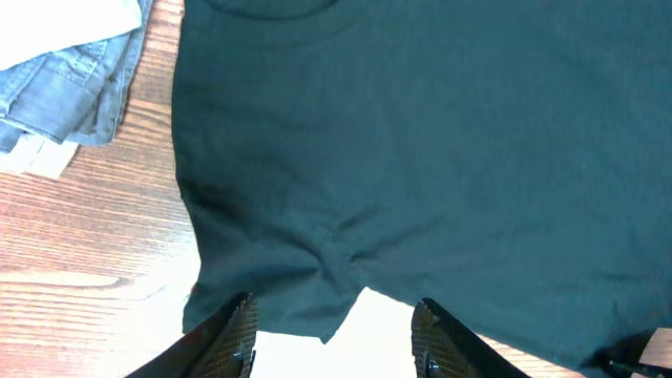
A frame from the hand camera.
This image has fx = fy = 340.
Which sits closer to the camera, the spot at pixel <538, 50> or the spot at pixel <206, 21>, in this frame?
spot at pixel <206, 21>
Which sits closer to the camera, the spot at pixel <329, 57> or the spot at pixel <210, 327>, in this frame?
spot at pixel <210, 327>
Which sits closer to the camera, the spot at pixel <123, 145> or the spot at pixel <442, 290>, in this frame?
spot at pixel <123, 145>
Work out how far the spot at pixel <371, 113> is from the camera's viewpoint. Give it in centimeters. Leave out the unit.
29.6
